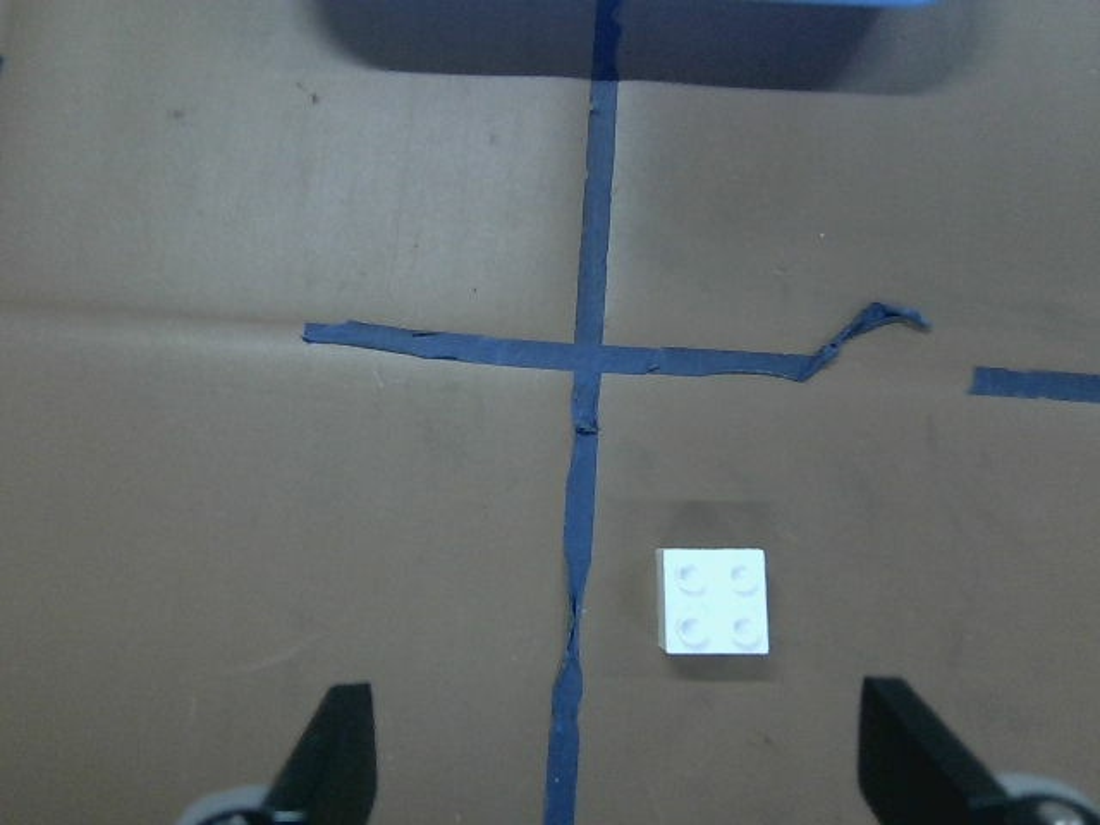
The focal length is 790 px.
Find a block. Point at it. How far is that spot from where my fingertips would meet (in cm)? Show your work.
Where the fingertips would meet: at (614, 705), depth ~ 16.0 cm
Block: at (712, 592), depth ~ 25.1 cm
Ahead = object depth - fingertip depth = 25.1 - 16.0 = 9.1 cm
Right of the fingertips ~ 3.7 cm
Down from the fingertips ~ -0.2 cm
Straight-line distance = sqrt(ahead**2 + right**2 + down**2) = sqrt(9.1**2 + 3.7**2 + (-0.2)**2) = 9.8 cm
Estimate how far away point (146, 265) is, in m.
0.296
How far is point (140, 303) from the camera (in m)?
0.293
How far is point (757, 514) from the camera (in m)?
0.275
